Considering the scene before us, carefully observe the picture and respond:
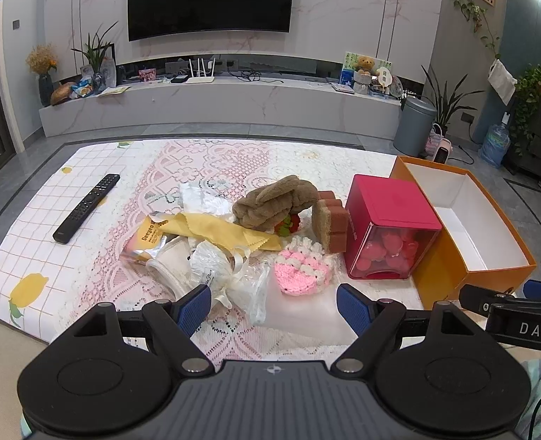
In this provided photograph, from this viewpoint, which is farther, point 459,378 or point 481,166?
point 481,166

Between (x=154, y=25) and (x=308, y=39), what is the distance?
3.682 ft

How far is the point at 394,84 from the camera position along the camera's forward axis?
168.4 cm

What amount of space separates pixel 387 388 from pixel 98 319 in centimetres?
9.3

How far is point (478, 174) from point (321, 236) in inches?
83.02

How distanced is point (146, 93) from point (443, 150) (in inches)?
80.50

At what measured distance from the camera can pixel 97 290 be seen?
331 millimetres

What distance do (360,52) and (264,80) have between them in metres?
0.770

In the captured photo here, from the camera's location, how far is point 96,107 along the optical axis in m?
1.620

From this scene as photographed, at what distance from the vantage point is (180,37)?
1522 mm

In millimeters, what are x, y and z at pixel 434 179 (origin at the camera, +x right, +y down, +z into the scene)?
(360, -91, 496)

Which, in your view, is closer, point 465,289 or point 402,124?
point 465,289

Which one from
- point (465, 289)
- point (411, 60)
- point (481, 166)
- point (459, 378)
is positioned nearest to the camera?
point (459, 378)

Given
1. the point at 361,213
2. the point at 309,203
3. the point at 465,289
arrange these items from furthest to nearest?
the point at 309,203
the point at 361,213
the point at 465,289

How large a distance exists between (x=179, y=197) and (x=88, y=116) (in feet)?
6.340

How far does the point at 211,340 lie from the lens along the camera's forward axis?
30.1 cm

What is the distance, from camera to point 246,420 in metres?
0.043

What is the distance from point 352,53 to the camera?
159.9cm

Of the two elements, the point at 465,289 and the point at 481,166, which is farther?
the point at 481,166

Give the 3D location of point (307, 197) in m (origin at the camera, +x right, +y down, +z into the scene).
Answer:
(0.055, -0.034, 0.392)

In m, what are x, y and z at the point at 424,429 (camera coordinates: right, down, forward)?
(0.033, 0.044, 0.035)

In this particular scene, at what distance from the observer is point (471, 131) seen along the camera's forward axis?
6.291 ft

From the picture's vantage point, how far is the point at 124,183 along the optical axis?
0.533 metres
